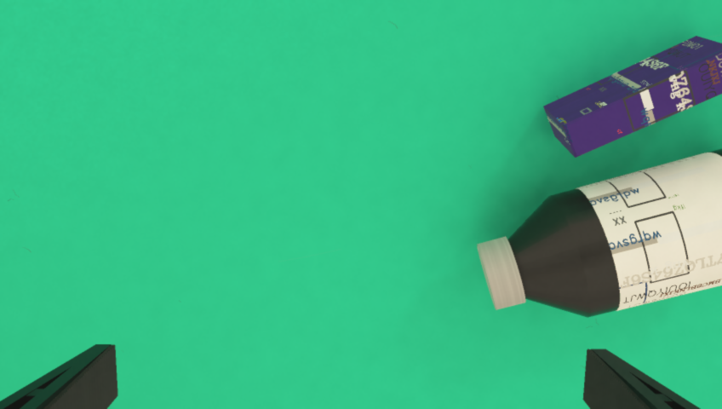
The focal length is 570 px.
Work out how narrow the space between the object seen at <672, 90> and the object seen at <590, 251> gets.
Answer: 1.8cm.
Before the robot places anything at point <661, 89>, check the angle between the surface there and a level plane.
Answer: 0 degrees.
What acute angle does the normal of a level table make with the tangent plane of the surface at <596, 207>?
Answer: 21 degrees.
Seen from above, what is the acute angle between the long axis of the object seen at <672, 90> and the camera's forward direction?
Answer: 62 degrees.
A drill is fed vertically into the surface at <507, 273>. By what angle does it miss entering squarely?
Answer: 31 degrees.
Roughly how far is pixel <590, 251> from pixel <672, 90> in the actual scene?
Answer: 6.8cm.
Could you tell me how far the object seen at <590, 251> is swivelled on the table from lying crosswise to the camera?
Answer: 18 degrees.
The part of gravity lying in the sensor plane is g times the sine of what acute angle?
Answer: 25 degrees.
